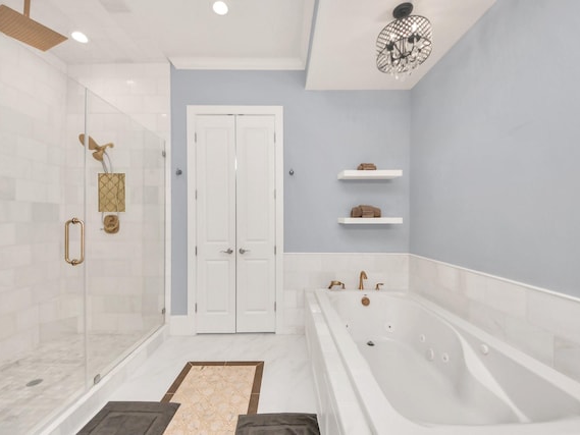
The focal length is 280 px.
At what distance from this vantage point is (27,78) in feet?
5.96

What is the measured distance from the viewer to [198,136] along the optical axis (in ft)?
8.99

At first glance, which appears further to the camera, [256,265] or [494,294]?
[256,265]

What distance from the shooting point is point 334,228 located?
2.81m

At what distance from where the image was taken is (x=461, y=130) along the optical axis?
1.95m

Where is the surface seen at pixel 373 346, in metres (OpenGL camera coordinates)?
(0.68, -1.05, -2.26)

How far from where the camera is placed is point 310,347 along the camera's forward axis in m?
2.17

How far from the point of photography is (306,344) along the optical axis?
253 centimetres

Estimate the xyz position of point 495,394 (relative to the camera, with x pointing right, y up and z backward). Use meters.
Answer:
(0.97, -0.84, -1.32)

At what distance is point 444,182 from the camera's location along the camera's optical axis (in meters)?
2.18

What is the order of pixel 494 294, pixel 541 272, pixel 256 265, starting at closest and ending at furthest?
pixel 541 272, pixel 494 294, pixel 256 265

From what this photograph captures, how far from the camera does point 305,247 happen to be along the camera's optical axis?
2804mm

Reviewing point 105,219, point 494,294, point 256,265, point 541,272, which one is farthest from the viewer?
point 256,265

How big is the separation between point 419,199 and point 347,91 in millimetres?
1271

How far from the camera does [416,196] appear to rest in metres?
2.67

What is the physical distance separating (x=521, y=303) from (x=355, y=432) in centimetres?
113

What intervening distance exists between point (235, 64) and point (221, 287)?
86.3 inches

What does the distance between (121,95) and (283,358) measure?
2.89 m

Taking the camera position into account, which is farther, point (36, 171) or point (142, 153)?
point (142, 153)

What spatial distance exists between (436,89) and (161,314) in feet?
10.4

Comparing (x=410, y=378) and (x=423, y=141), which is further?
(x=423, y=141)

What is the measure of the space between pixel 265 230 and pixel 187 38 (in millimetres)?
1842

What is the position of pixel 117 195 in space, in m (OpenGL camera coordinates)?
(-1.43, 0.19, -2.31)
